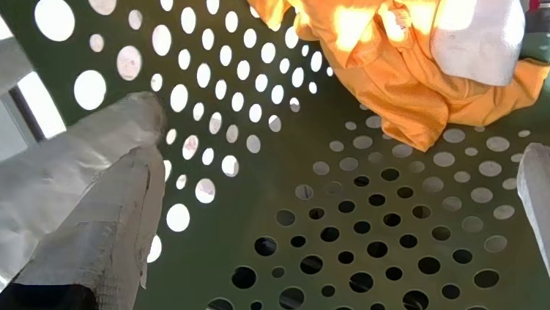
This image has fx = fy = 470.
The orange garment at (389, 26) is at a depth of 31 cm.
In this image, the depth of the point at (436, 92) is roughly 34 cm.
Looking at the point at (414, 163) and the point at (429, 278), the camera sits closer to the point at (429, 278).
